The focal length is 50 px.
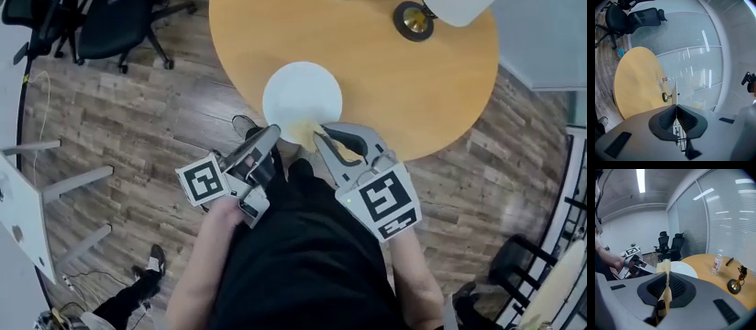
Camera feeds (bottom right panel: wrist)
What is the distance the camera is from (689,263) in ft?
1.85

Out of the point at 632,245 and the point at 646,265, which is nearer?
the point at 646,265

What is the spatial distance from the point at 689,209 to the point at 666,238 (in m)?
1.28

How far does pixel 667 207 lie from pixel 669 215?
0.42 meters

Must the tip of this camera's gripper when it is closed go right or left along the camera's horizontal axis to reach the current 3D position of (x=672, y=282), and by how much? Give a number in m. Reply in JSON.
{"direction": "right", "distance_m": 0.018}

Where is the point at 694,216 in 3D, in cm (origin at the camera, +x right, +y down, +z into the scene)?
(48.7, -79.7, 100.5)

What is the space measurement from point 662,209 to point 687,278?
3.36 meters

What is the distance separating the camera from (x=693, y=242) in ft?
4.26

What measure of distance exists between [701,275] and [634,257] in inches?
19.63

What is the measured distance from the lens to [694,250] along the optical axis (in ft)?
4.29

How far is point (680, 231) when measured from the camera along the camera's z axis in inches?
67.52

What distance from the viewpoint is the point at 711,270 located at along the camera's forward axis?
1.344 feet

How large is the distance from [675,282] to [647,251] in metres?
3.02

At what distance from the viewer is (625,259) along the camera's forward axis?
0.378 ft

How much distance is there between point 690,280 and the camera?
6.5 cm

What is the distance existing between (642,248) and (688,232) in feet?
8.45

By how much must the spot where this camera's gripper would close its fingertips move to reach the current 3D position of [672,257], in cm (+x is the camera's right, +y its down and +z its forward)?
(-5.2, 16.9, 123.6)

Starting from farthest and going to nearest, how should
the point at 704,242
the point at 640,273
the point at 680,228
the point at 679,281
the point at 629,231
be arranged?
the point at 629,231 > the point at 680,228 > the point at 704,242 > the point at 640,273 > the point at 679,281

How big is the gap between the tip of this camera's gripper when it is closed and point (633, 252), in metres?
0.16

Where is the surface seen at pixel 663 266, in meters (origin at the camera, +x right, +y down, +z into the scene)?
(-0.029, 0.044, 0.112)

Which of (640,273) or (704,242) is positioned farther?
(704,242)

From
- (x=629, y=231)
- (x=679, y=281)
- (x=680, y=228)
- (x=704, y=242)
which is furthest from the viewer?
(x=629, y=231)

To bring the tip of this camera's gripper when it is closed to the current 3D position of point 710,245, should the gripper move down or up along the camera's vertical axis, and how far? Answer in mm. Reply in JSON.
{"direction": "up", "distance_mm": 128}

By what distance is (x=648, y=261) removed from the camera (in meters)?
1.95

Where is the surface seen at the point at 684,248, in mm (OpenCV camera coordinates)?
(321, -29, 1759)

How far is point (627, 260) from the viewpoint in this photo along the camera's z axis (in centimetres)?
11.6

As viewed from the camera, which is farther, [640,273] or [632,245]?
[632,245]
